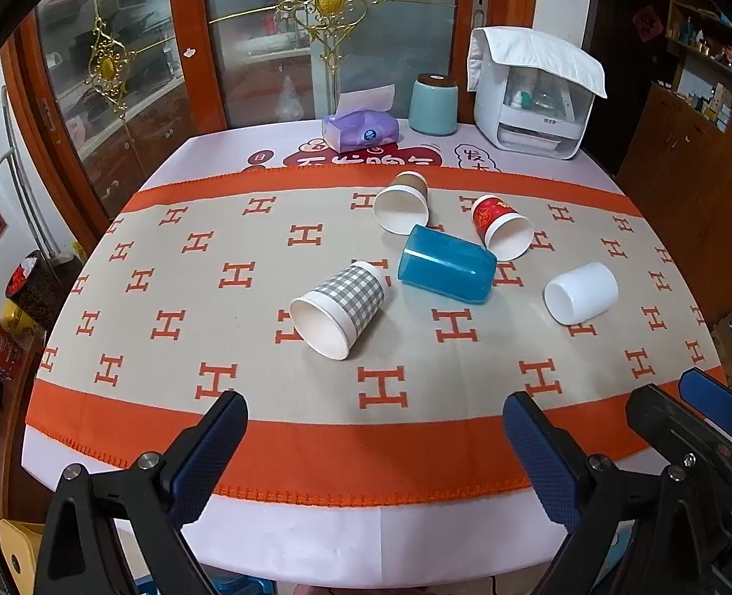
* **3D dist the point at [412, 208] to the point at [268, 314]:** 8.9 in
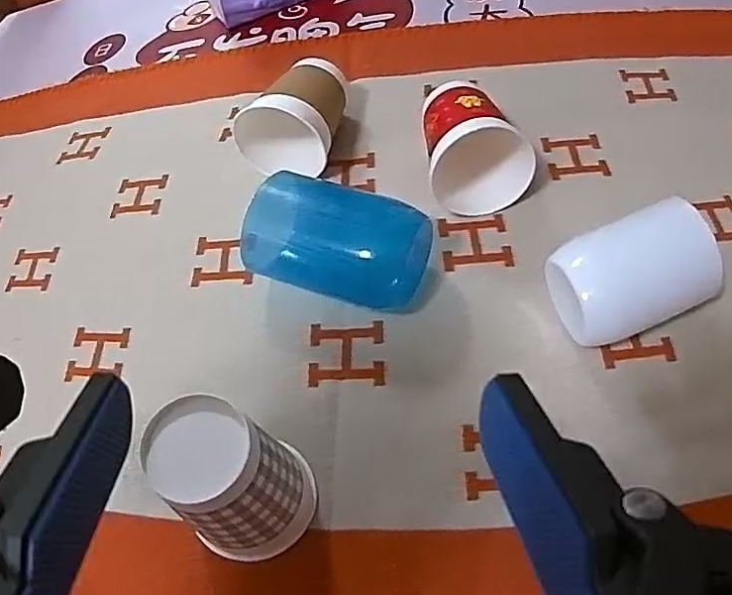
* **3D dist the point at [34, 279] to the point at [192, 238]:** 5.6 in
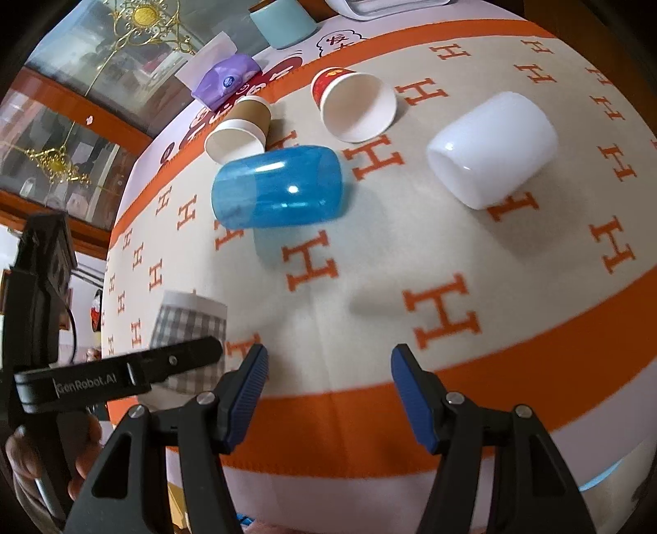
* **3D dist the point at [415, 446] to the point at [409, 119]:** 11.1 in
